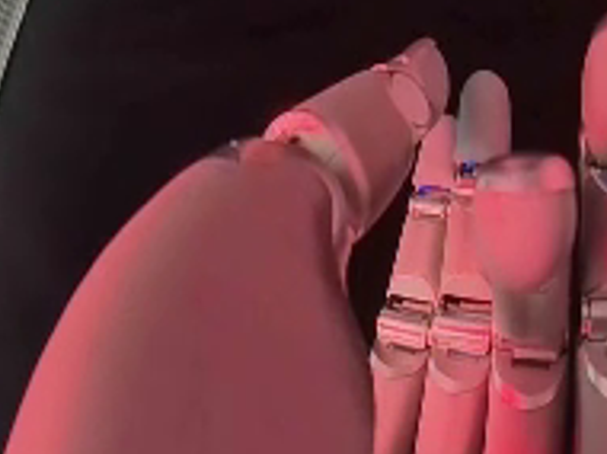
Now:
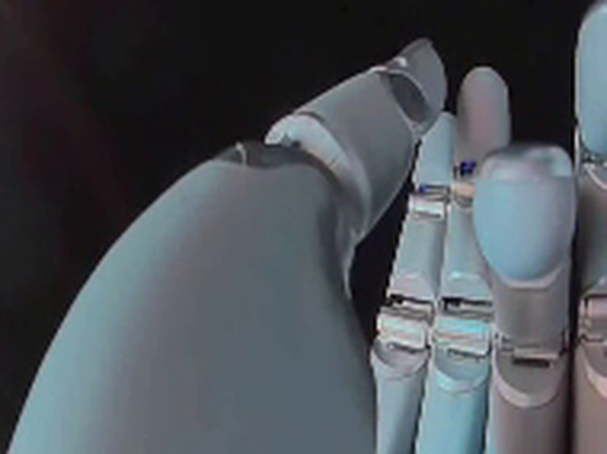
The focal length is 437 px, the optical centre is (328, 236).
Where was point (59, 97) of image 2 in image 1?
[50, 283]
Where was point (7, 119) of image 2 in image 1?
[6, 316]
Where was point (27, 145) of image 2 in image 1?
[27, 337]
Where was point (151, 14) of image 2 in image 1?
[123, 178]
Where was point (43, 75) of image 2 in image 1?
[32, 265]
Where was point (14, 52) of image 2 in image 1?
[2, 250]
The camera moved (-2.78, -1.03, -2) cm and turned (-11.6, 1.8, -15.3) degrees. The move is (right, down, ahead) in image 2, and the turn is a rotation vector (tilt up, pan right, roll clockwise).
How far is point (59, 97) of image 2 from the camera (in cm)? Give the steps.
In image 1: (50, 283)
Lens distortion: too large to triangulate
Depth by eye ≈ 85.6 cm
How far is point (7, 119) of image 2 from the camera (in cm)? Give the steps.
In image 1: (6, 316)
Lens distortion: too large to triangulate
Depth by eye ≈ 90.4 cm
